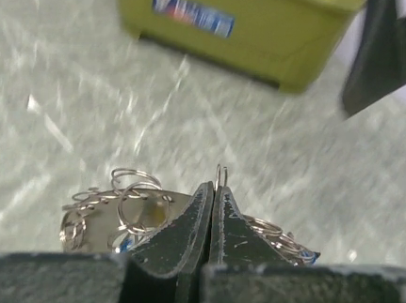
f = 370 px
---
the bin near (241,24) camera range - 51.8 centimeters.
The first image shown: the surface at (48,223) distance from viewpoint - 32.1 centimeters.
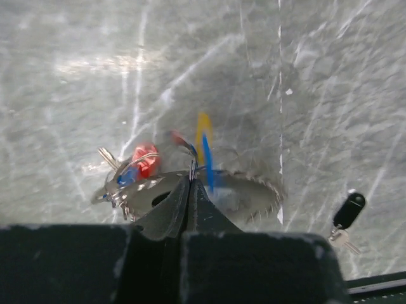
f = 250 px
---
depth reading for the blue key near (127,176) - 25.1 centimeters.
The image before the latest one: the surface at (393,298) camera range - 3.1 centimeters.
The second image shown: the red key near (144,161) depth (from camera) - 25.0 centimeters.
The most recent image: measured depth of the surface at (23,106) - 22.7 centimeters.
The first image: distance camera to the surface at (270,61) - 54.6 centimeters.
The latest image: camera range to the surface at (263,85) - 24.2 centimeters.
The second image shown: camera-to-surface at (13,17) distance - 20.6 centimeters.
